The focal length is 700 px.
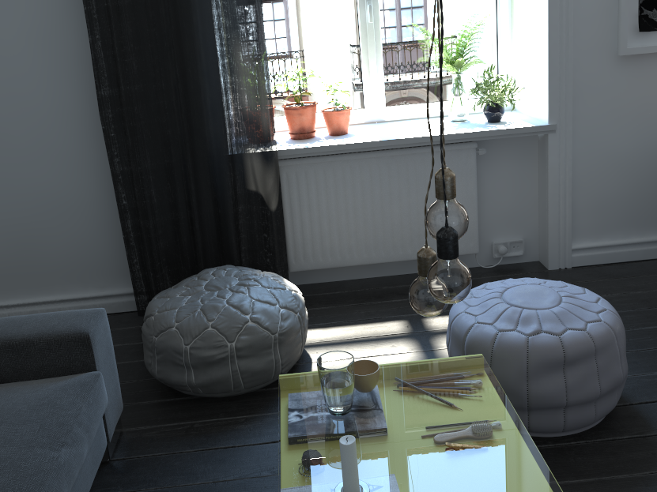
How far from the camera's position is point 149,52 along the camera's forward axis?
3049 mm

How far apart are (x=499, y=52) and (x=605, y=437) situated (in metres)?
2.20

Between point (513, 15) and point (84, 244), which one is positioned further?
point (513, 15)

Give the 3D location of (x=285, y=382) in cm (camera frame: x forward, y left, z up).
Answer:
(1173, 72, -224)

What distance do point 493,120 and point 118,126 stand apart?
185 cm

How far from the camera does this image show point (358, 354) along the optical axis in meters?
2.97

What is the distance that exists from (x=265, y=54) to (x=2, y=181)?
142 centimetres

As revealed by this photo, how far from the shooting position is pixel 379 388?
11023 millimetres

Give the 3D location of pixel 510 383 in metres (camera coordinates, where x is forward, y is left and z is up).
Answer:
(2.27, -0.58, -0.43)

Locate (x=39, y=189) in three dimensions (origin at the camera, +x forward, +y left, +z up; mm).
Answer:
(3359, 1405, 277)

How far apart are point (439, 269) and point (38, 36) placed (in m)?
2.68

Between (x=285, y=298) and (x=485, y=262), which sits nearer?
(x=285, y=298)

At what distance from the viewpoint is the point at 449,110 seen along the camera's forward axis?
3.67 metres

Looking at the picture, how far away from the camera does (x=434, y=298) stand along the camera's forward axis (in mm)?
1267

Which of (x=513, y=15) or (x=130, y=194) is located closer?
(x=130, y=194)

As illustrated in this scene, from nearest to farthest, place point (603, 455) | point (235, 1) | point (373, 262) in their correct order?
point (603, 455) → point (235, 1) → point (373, 262)

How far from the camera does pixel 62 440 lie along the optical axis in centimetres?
192

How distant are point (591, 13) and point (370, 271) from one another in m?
1.69

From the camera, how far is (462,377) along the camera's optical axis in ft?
33.7

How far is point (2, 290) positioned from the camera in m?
3.52

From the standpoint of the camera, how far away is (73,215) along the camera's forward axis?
3.41 m

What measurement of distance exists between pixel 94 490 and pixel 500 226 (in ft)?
7.73

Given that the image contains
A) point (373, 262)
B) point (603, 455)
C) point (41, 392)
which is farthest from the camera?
point (373, 262)
